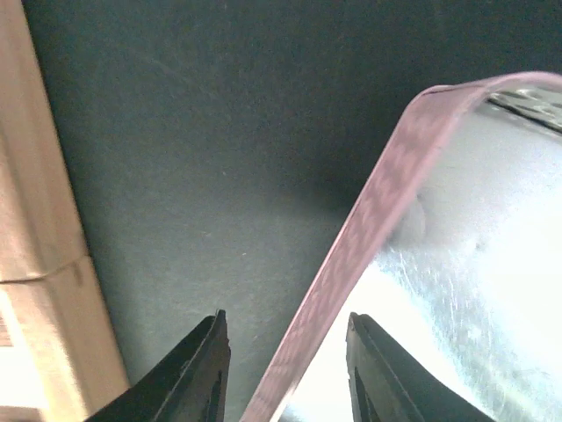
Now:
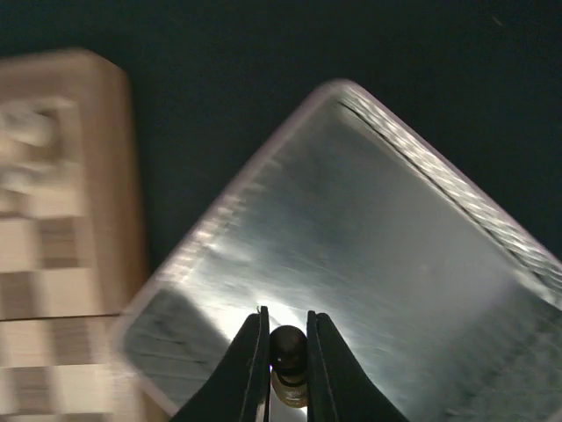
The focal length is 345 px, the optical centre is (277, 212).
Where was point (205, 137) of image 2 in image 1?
out of view
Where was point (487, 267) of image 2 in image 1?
out of view
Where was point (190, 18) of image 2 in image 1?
out of view
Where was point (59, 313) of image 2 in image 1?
out of view
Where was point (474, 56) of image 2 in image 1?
out of view
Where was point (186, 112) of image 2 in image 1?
out of view
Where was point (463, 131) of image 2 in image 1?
out of view
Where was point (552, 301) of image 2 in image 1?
out of view
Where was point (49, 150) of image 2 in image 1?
out of view
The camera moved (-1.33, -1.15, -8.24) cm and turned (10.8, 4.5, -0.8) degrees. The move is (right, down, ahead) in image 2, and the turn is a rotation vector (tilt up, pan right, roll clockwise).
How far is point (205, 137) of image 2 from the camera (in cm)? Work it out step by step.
Match in image 1: out of view, so can't triangulate
Depth by eye ≈ 20.0 cm
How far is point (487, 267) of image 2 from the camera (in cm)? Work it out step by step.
Match in image 1: out of view, so can't triangulate
Depth by eye ≈ 18.9 cm
